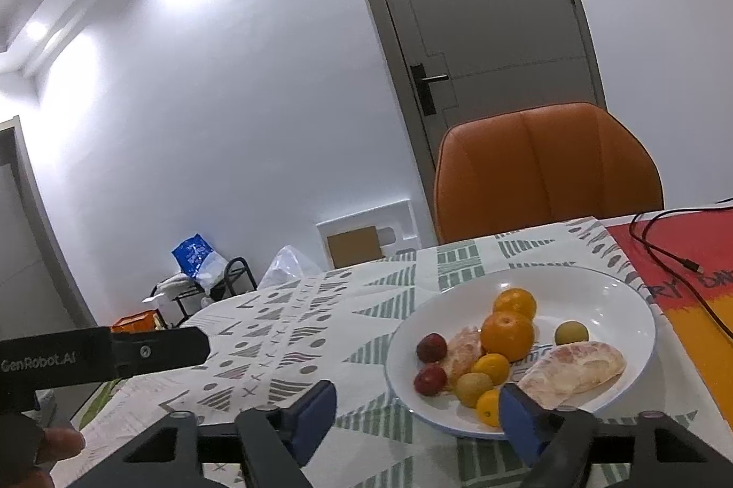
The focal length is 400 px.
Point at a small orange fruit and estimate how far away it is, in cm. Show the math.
Position in the image: (506, 332)
Edges: (482, 325), (532, 344)
Size in the image = sqrt((532 - 482)**2 + (344 - 325)**2) = 53 px
Physical size ~ 4.1 cm
Depth = focal length * physical size / size in the image = 400 * 4.1 / 53 = 30.9 cm
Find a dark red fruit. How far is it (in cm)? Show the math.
Position in the image: (429, 383)
Edges: (418, 392), (442, 368)
Size in the image = sqrt((442 - 418)**2 + (392 - 368)**2) = 34 px
Physical size ~ 2.4 cm
Depth = focal length * physical size / size in the image = 400 * 2.4 / 34 = 28.2 cm
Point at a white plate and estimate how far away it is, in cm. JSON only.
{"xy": [616, 315], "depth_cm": 28.2}
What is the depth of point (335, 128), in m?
1.62
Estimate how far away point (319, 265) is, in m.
1.88
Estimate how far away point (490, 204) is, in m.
0.74
